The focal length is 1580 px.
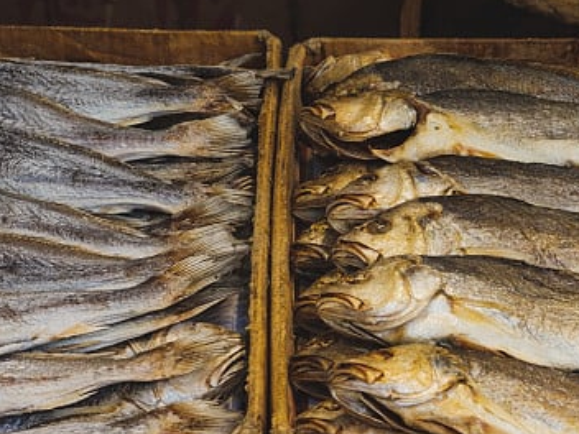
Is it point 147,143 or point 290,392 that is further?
point 147,143

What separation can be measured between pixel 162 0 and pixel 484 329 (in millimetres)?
2030

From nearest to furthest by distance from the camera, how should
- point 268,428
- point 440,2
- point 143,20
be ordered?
point 268,428, point 143,20, point 440,2

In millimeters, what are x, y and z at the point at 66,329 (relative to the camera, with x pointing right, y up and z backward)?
(-364, -184, -2570)

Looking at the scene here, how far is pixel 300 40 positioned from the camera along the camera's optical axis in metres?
4.24

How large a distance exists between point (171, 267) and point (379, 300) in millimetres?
406

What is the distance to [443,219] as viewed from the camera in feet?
8.65

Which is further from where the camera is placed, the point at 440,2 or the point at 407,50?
the point at 440,2

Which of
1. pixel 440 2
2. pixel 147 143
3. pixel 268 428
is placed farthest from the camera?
pixel 440 2

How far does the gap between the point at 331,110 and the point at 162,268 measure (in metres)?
0.49

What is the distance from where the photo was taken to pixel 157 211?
9.44ft

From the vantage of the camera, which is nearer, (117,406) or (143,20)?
(117,406)

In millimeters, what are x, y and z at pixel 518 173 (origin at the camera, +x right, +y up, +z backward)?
(410, 78, -2824)

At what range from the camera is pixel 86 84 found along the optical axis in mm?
3080

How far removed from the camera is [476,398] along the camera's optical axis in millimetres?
2325

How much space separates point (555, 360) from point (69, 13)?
2217 mm

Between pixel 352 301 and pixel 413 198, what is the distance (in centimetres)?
38

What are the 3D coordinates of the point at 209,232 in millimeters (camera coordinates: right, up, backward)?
(-139, -27, -2754)

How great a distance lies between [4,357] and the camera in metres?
2.54

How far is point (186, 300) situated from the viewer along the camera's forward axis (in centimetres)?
267

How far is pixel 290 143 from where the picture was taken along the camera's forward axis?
9.79ft

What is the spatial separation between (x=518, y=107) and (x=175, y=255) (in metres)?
0.72

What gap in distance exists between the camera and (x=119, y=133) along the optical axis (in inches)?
118
